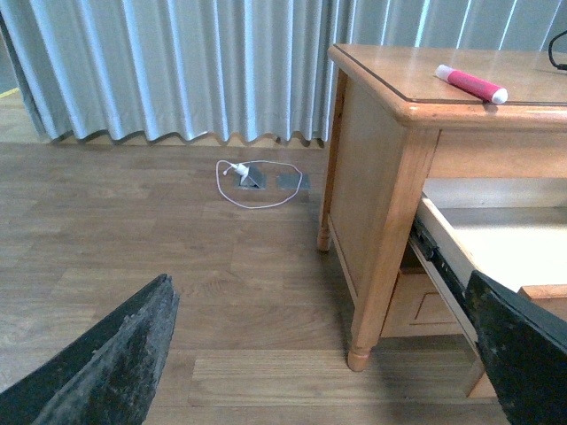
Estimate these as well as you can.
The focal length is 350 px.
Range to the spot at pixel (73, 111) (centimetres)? 142.6 centimetres.
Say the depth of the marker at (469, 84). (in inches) 15.3 inches.
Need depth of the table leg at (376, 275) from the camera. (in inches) 20.0 inches.
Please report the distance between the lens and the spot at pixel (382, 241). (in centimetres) 47.3 centimetres.
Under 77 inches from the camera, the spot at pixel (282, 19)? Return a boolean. True
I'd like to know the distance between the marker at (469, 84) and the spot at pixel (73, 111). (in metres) 1.513 metres.
